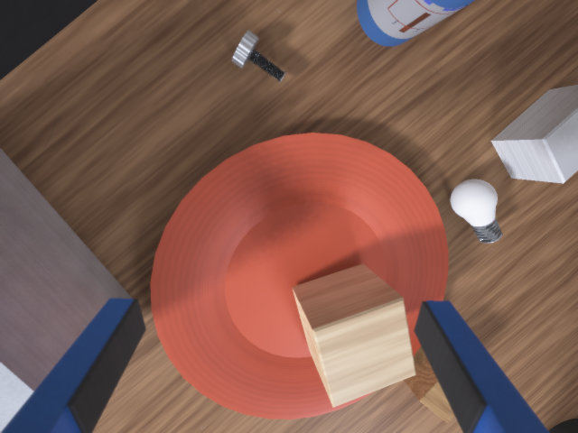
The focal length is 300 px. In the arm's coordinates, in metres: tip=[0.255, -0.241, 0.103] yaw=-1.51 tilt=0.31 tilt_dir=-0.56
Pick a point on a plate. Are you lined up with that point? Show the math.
Plate: pixel (278, 246)
Where the gripper would land: (253, 233)
Error right in the image ≈ 0.017 m
Error up in the image ≈ -0.011 m
Image right, in the arm's axes = (cos(yaw), sin(yaw)) = (cos(-1.51), sin(-1.51)) = (0.061, -0.998)
Image up, in the arm's axes = (-sin(yaw), cos(yaw)) = (0.998, 0.061)
Move = error right * image right + error up * image up = 0.017 * (0.061, -0.998) + (-0.011) * (0.998, 0.061) = (-0.010, -0.018) m
Goal = tip + move = (0.255, -0.241) + (-0.010, -0.018) = (0.245, -0.259) m
Length of the move = sqrt((-0.010)^2 + (-0.018)^2) = 0.021 m
Lined up (within 0.02 m)? 0.021 >= 0.02, so no
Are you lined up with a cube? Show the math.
Cube: pixel (355, 332)
Where the gripper would land: (253, 233)
Error right in the image ≈ 0.051 m
Error up in the image ≈ -0.044 m
Image right, in the arm's axes = (cos(yaw), sin(yaw)) = (cos(-1.51), sin(-1.51)) = (0.061, -0.998)
Image up, in the arm's axes = (-sin(yaw), cos(yaw)) = (0.998, 0.061)
Move = error right * image right + error up * image up = 0.051 * (0.061, -0.998) + (-0.044) * (0.998, 0.061) = (-0.041, -0.054) m
Goal = tip + move = (0.255, -0.241) + (-0.041, -0.054) = (0.214, -0.295) m
Length of the move = sqrt((-0.041)^2 + (-0.054)^2) = 0.068 m
Lined up (within 0.02 m)? 0.068 >= 0.02, so no
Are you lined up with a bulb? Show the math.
Bulb: pixel (478, 208)
Where the gripper would land: (253, 233)
Error right in the image ≈ 0.153 m
Error up in the image ≈ 0.017 m
Image right, in the arm's axes = (cos(yaw), sin(yaw)) = (cos(-1.51), sin(-1.51)) = (0.061, -0.998)
Image up, in the arm's axes = (-sin(yaw), cos(yaw)) = (0.998, 0.061)
Move = error right * image right + error up * image up = 0.153 * (0.061, -0.998) + 0.017 * (0.998, 0.061) = (0.026, -0.152) m
Goal = tip + move = (0.255, -0.241) + (0.026, -0.152) = (0.281, -0.393) m
Length of the move = sqrt(0.026^2 + (-0.152)^2) = 0.154 m
Lined up (within 0.02 m)? 0.154 >= 0.02, so no
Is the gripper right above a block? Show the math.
Block: pixel (543, 139)
Where the gripper would land: (253, 233)
Error right in the image ≈ 0.181 m
Error up in the image ≈ 0.063 m
Image right, in the arm's axes = (cos(yaw), sin(yaw)) = (cos(-1.51), sin(-1.51)) = (0.061, -0.998)
Image up, in the arm's axes = (-sin(yaw), cos(yaw)) = (0.998, 0.061)
Move = error right * image right + error up * image up = 0.181 * (0.061, -0.998) + 0.063 * (0.998, 0.061) = (0.074, -0.177) m
Goal = tip + move = (0.255, -0.241) + (0.074, -0.177) = (0.329, -0.418) m
Length of the move = sqrt(0.074^2 + (-0.177)^2) = 0.192 m
Lined up (within 0.02 m)? 0.192 >= 0.02, so no
